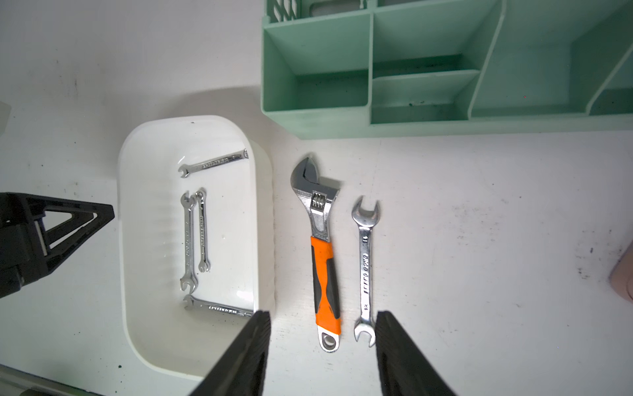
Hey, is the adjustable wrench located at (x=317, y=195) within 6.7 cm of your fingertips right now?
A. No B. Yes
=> A
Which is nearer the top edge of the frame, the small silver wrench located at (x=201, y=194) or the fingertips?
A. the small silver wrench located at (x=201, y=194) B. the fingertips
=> A
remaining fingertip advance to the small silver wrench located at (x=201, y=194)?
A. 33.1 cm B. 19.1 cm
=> B
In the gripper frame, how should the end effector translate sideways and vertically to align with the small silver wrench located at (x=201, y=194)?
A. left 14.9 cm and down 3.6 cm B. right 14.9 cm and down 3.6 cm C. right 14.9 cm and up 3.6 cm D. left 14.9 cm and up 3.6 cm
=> A
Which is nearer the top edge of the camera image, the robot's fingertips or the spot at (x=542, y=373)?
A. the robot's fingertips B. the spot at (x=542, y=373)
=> A
